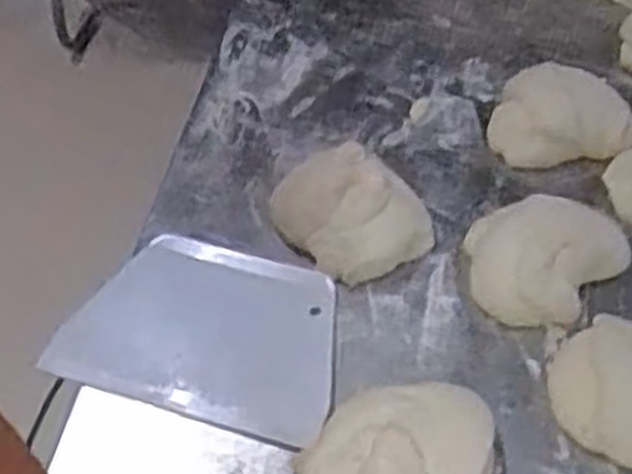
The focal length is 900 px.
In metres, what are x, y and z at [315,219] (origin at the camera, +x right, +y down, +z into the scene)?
(0.000, -0.012, 0.639)

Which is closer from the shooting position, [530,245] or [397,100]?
[530,245]

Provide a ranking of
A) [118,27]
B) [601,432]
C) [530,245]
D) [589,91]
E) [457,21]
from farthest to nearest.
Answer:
[118,27] > [457,21] > [589,91] > [530,245] > [601,432]

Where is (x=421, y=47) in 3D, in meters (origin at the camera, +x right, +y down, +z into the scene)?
(0.095, -0.172, 0.806)

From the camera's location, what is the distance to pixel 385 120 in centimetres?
74.7

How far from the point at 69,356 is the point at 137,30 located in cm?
154.7

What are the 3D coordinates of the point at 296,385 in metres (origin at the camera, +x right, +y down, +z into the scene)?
(-0.012, 0.097, 0.594)

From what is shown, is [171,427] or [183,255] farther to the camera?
[183,255]

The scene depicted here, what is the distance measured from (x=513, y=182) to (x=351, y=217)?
0.483 feet

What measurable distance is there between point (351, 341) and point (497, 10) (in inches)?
14.87

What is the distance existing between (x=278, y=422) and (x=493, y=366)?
5.80 inches

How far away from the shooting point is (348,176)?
637mm

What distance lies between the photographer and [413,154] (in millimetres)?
723

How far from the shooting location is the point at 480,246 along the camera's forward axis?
2.112ft

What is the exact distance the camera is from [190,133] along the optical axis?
754 millimetres

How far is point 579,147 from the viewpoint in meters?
0.698

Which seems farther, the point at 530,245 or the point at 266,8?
the point at 266,8

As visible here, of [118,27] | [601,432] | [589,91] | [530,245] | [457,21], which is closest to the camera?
[601,432]

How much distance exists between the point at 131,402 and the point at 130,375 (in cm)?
1.9

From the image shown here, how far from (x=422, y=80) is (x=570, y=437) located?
340 mm

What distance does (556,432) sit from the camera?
0.572 m

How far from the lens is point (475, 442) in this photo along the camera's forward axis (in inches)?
20.35

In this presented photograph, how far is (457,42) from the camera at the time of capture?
0.799 m
